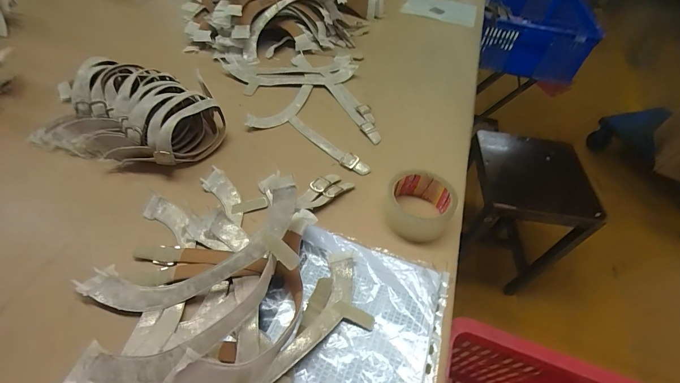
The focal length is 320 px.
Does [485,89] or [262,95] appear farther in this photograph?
[485,89]

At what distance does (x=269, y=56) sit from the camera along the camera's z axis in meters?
0.692

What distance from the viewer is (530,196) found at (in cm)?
93.3

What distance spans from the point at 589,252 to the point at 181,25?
63.35 inches

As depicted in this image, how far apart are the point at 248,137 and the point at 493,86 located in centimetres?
144.8

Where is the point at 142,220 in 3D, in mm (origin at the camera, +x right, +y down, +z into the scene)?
(-259, 38, 425)

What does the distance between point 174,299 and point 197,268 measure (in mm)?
41

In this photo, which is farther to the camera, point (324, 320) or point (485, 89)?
point (485, 89)

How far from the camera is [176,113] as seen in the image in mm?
447

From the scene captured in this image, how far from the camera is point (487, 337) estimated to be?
424mm

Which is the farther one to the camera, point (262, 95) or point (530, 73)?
point (530, 73)

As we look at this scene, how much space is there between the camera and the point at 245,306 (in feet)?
1.047

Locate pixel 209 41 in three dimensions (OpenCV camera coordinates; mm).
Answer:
(-273, -314, 680)

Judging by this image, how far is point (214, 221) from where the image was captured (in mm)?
409

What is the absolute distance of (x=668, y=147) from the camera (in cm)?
137.3

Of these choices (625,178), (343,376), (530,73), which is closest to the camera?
(343,376)

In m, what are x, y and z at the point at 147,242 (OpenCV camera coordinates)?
(-0.242, 0.064, 0.408)

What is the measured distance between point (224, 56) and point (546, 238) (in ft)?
3.787

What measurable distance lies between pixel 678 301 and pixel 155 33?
6.299 ft

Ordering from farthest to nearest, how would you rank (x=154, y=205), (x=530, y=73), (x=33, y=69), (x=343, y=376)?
(x=530, y=73) → (x=33, y=69) → (x=154, y=205) → (x=343, y=376)

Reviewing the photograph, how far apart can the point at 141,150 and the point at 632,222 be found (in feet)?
6.333

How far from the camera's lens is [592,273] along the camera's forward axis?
1.259 metres

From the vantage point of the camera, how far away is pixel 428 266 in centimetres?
41.0
